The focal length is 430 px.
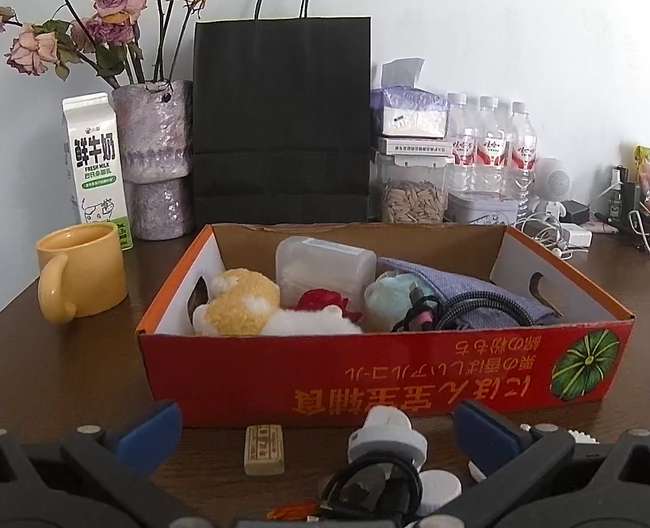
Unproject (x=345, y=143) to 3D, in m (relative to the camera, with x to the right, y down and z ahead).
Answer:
(0.029, -0.171, 0.589)

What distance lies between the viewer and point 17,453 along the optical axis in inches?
2.63

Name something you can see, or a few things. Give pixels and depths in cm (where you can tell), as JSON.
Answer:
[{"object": "tabletop", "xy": [5, 374], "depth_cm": 28.6}, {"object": "black cable", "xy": [371, 488]}, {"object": "plush toy", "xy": [242, 308], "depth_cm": 28.1}, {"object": "white cap", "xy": [387, 431], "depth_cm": 19.0}, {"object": "red box", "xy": [378, 374], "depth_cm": 23.6}]

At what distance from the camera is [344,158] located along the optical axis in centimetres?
59.7

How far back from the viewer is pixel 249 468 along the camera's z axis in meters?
0.212

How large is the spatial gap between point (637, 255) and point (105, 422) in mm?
788

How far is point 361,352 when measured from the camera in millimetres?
229

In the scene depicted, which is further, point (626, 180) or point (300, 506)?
point (626, 180)

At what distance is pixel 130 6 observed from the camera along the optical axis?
42.5cm

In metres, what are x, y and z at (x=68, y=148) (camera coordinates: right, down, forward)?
(-0.348, -0.164, 0.495)

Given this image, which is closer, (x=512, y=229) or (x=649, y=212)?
(x=512, y=229)

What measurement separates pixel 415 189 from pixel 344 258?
0.976 ft

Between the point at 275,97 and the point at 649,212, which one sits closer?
the point at 275,97

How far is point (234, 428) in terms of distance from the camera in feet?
0.821

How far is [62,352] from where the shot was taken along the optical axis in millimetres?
326

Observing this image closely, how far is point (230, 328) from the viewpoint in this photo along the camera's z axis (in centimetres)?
26.8

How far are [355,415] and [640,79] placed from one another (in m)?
0.937

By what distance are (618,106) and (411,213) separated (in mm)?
558
